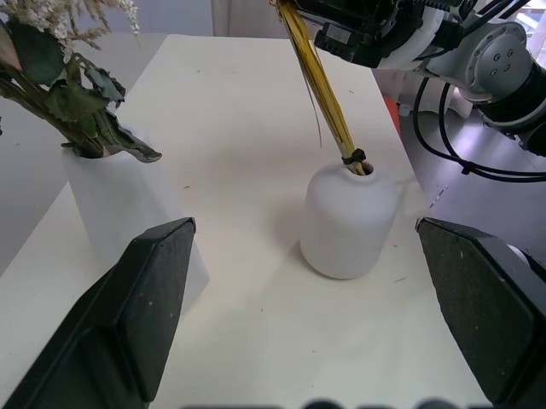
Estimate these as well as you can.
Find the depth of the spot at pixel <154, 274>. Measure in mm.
71 millimeters
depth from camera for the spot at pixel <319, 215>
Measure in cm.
23.8 centimeters
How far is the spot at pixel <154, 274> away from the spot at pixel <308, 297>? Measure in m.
0.203 meters
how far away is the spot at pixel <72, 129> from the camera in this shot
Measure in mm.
158 millimeters
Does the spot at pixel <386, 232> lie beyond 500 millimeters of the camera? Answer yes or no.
no
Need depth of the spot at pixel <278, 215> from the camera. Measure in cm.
31.8 centimeters
